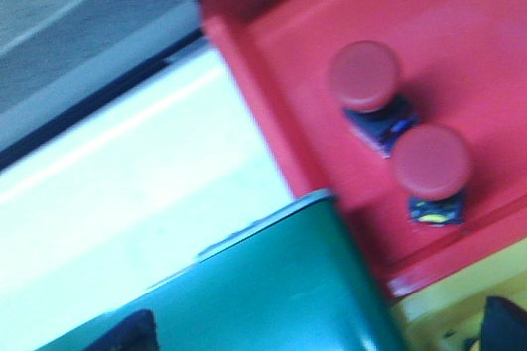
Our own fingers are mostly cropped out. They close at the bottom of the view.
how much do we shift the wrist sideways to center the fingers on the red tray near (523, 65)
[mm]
124 mm right.
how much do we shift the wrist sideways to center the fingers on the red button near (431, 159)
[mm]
50 mm right.
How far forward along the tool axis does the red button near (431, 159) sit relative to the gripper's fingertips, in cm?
~12.4 cm.
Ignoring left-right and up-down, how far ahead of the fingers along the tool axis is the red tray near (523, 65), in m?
~0.217 m.
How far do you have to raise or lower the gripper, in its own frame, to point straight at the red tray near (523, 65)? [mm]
46 mm up.
